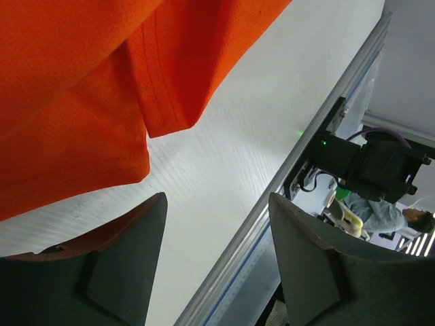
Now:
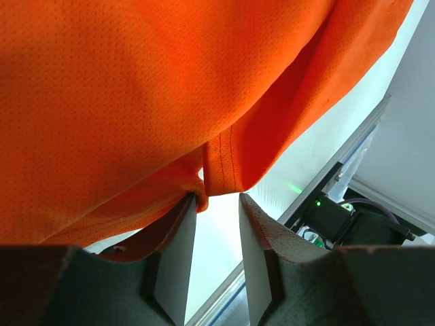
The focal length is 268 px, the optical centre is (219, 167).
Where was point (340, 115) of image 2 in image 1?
[326, 42]
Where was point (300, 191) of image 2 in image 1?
[300, 132]
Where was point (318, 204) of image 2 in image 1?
[324, 143]
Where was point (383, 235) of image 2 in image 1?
[396, 161]
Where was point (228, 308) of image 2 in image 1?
[251, 259]
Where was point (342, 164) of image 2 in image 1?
[345, 99]
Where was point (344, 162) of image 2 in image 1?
[349, 96]
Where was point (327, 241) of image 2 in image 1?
[339, 179]
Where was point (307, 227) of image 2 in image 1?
[318, 170]
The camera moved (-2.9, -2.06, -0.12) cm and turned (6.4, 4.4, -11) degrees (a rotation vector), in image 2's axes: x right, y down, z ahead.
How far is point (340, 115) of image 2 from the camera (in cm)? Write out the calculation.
Match in image 1: (326, 42)
Lens distortion: small
Corrected for the turn = (326, 42) rotated by (-6.4, -4.4, 11) degrees = (317, 99)
Parallax in x = 317 − 340 = -23 px
Pixels from centre = 317 − 219 = 98 px
Depth = (focal length × move right − pixels from centre × move ahead) / parallax = (268 × (-2.9) − 98 × (-0.12)) / (-23) = (-777.2 − (-11.76)) / (-23) = -765.44 / (-23) = 33.3 cm
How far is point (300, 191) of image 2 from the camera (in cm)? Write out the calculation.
Match in image 1: (300, 132)
Lens distortion: small
Corrected for the turn = (300, 132) rotated by (-6.4, -4.4, 11) degrees = (280, 176)
Parallax in x = 280 − 300 = -20 px
Pixels from centre = 280 − 219 = 61 px
Depth = (focal length × move right − pixels from centre × move ahead) / parallax = (268 × (-2.9) − 61 × (-0.12)) / (-20) = (-777.2 − (-7.32)) / (-20) = -769.88 / (-20) = 38.5 cm
